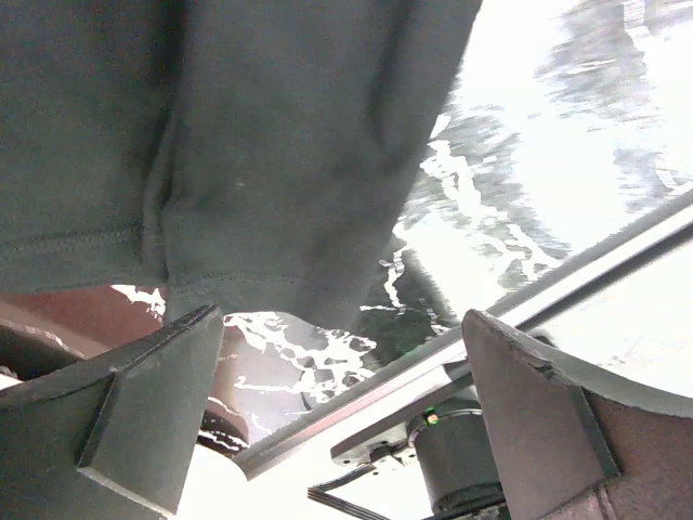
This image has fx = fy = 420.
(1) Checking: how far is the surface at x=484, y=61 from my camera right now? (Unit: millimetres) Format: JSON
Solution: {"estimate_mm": 165}
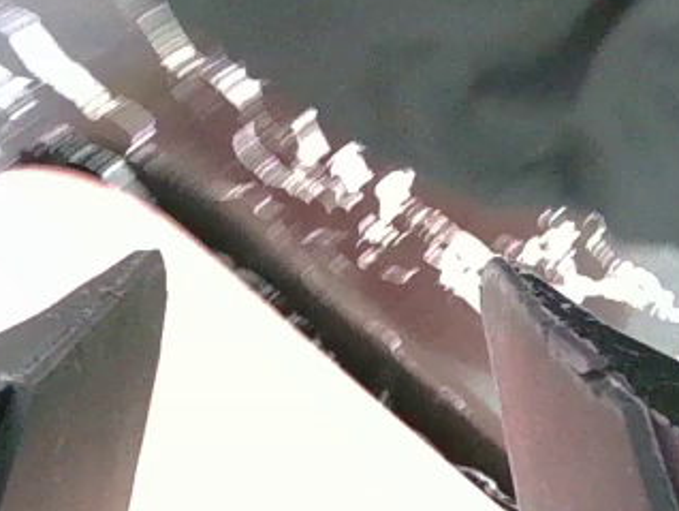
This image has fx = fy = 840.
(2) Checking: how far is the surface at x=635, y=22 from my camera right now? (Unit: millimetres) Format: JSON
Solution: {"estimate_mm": 225}
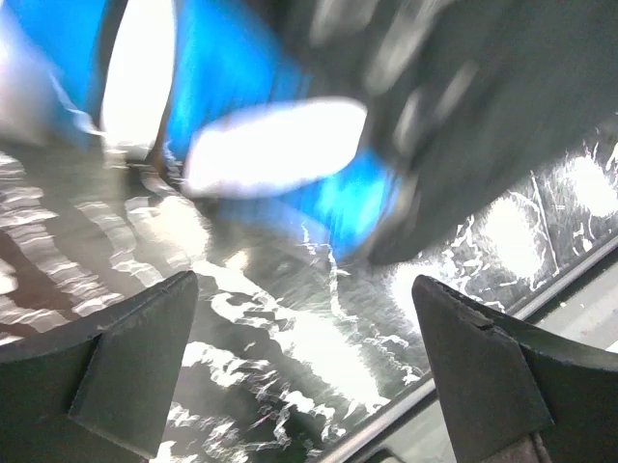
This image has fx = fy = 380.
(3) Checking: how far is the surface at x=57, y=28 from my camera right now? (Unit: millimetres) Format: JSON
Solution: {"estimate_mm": 159}
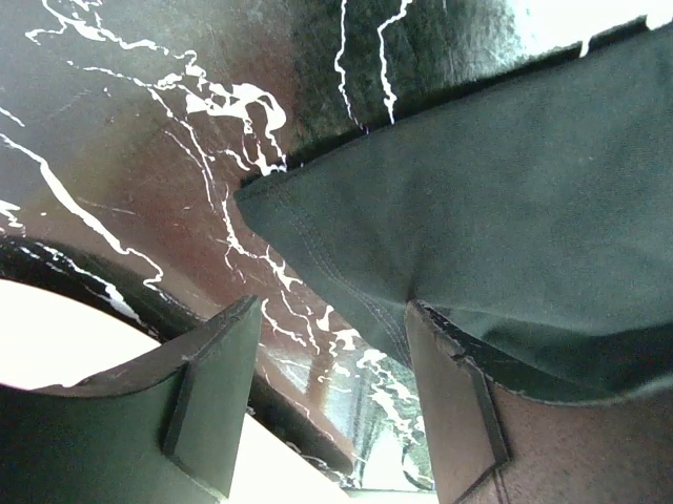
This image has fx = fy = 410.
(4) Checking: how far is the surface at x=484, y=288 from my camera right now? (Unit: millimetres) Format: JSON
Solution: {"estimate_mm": 148}
